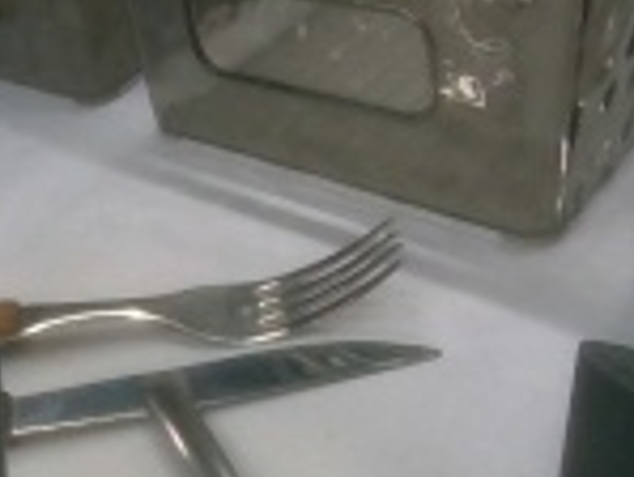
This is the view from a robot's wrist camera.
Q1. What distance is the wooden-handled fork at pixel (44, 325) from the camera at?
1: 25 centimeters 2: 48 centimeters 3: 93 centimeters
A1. 1

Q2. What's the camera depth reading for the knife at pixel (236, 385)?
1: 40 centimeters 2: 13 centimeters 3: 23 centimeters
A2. 3

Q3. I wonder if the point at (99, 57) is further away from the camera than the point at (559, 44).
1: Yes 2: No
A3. 1

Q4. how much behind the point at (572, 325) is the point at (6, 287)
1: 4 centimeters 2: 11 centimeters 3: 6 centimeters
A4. 1

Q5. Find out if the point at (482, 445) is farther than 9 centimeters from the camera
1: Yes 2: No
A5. 1

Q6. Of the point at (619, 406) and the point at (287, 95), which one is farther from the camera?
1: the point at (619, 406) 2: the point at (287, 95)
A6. 2

